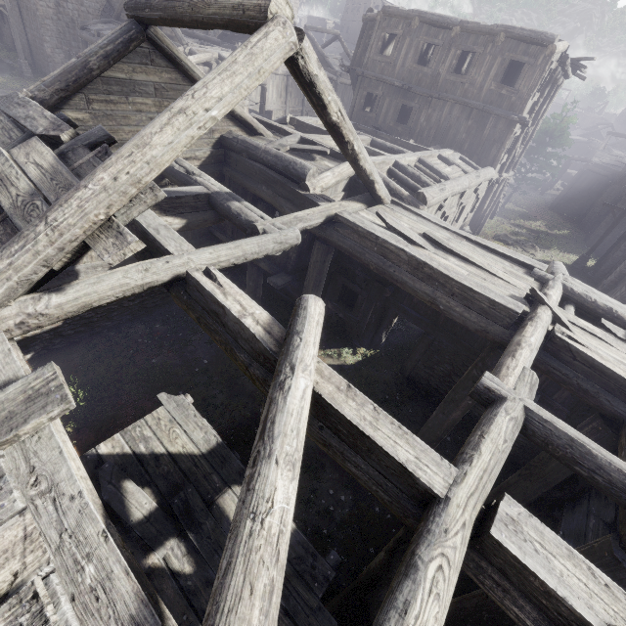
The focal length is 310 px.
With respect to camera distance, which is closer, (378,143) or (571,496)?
(571,496)

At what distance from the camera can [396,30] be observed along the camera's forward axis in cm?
1667

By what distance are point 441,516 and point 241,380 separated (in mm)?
7955

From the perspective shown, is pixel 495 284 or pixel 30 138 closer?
pixel 30 138

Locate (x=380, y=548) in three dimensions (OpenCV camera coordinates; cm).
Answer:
(158, 556, 739)

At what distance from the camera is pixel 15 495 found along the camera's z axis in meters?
2.25

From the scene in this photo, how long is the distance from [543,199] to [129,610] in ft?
159

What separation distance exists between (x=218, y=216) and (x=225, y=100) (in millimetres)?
3638

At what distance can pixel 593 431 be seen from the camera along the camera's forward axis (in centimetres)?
543

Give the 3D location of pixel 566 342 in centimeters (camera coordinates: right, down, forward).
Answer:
(426, 50, 525)

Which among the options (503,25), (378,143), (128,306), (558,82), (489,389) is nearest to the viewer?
(489,389)

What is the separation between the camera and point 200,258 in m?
4.87

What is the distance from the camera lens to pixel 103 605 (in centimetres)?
195

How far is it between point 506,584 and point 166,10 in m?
9.41

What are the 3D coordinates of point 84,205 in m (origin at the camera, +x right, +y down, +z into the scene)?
(-2.49, -1.17, 3.41)

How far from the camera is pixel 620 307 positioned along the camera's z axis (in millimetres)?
6594

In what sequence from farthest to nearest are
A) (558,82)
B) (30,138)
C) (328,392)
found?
(558,82) → (30,138) → (328,392)

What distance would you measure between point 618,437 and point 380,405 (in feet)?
19.8

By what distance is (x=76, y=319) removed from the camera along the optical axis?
9.26 m

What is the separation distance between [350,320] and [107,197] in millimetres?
9124

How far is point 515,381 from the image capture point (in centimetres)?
420

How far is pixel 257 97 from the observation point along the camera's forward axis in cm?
2531

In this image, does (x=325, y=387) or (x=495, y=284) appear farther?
(x=495, y=284)
